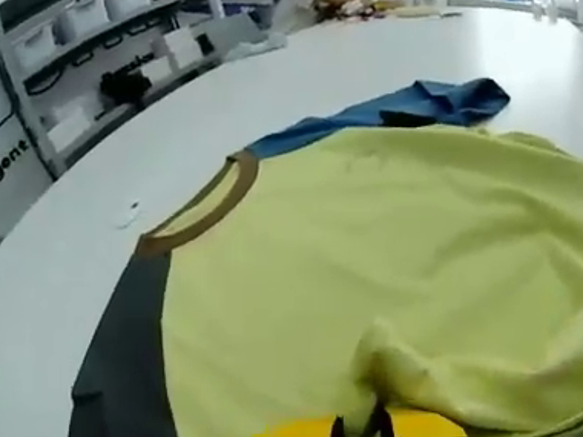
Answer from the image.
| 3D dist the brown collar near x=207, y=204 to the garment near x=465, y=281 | 209 mm. |
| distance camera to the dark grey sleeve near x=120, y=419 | 130 mm. |
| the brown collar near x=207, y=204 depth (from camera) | 274 mm. |
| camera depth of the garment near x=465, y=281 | 144 mm. |
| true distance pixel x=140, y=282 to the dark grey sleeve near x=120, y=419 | 110 mm. |
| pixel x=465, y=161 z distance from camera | 210 mm. |
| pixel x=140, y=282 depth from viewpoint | 224 mm. |
